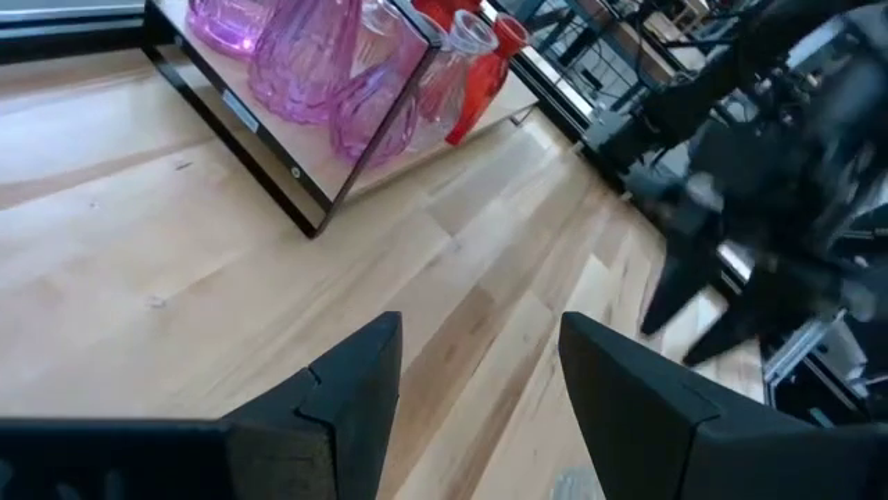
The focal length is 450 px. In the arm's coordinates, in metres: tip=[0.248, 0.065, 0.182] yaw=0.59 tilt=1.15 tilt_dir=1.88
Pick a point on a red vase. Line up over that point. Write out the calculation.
Red vase: at (489, 71)
Where the gripper would land: (270, 498)
Offset right in the picture ≈ 0.070 m
Offset up in the picture ≈ 0.315 m
Picture right, in the arm's axes = (cos(yaw), sin(yaw)) = (cos(0.59), sin(0.59)) = (0.831, 0.556)
Picture up, in the arm's axes = (-sin(yaw), cos(yaw)) = (-0.556, 0.831)
Move = offset right × picture right + offset up × picture up = 0.070 × (0.831, 0.556) + 0.315 × (-0.556, 0.831) = (-0.117, 0.301) m
New position = tip + move = (0.248, 0.065) + (-0.117, 0.301) = (0.131, 0.366) m
Distance to move = √((-0.117)² + 0.301²) = 0.323 m
Lined up before the move (within 0.02 m)? 0.323 ≥ 0.02, so no
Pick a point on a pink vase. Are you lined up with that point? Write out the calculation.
Pink vase: at (371, 92)
Where the gripper would land: (270, 498)
Offset right in the picture ≈ -0.023 m (as if seen from straight overhead; perspective puts the point's pixel right of the landing spot)
Offset up in the picture ≈ 0.209 m
Picture right, in the arm's axes = (cos(yaw), sin(yaw)) = (cos(0.59), sin(0.59)) = (0.831, 0.556)
Picture up, in the arm's axes = (-sin(yaw), cos(yaw)) = (-0.556, 0.831)
Move = offset right × picture right + offset up × picture up = -0.023 × (0.831, 0.556) + 0.209 × (-0.556, 0.831) = (-0.135, 0.161) m
New position = tip + move = (0.248, 0.065) + (-0.135, 0.161) = (0.113, 0.226) m
Distance to move = √((-0.135)² + 0.161²) = 0.210 m
Lined up (within 0.02 m)? 0.210 ≥ 0.02, so no
